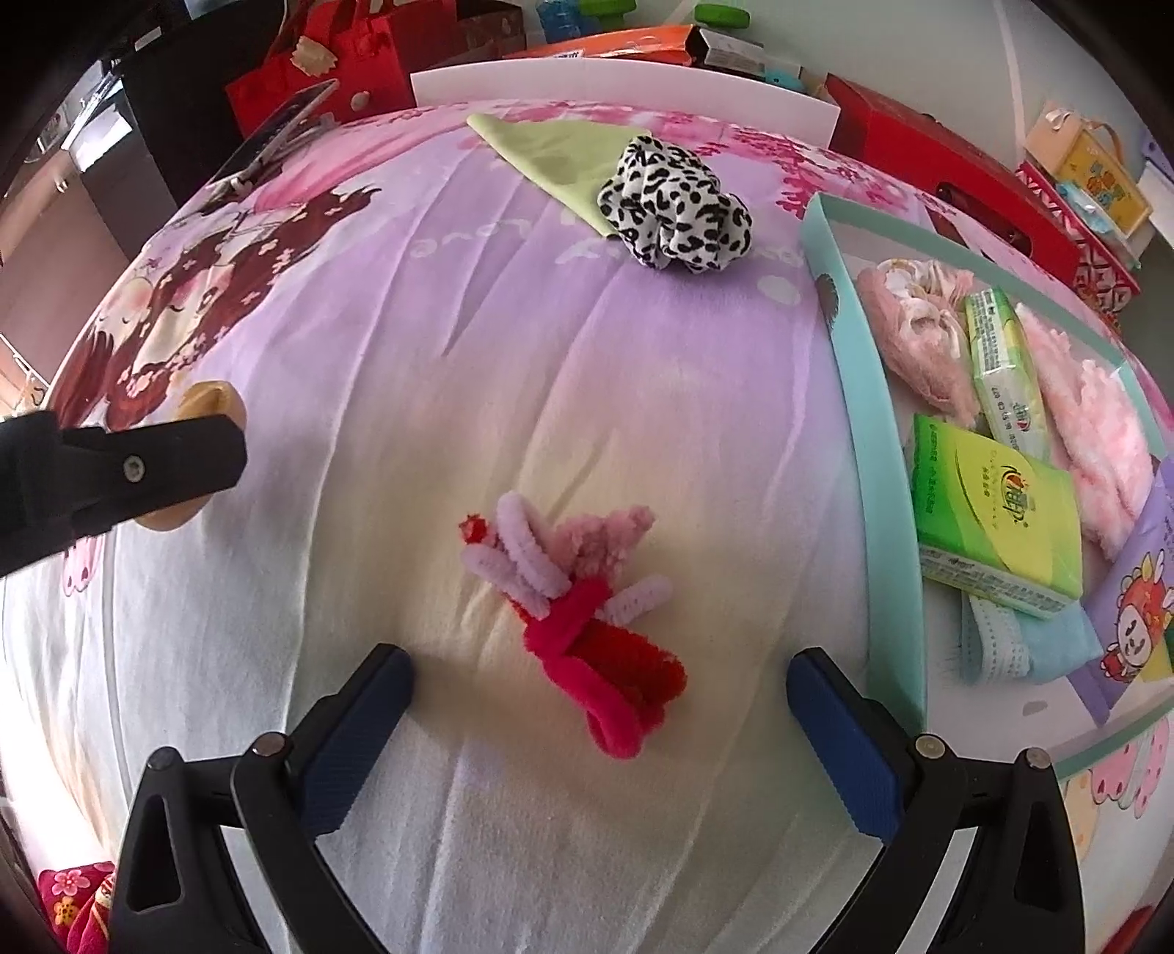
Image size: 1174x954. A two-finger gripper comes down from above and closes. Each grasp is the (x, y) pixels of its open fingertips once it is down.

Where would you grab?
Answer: [[490, 677], [697, 524]]

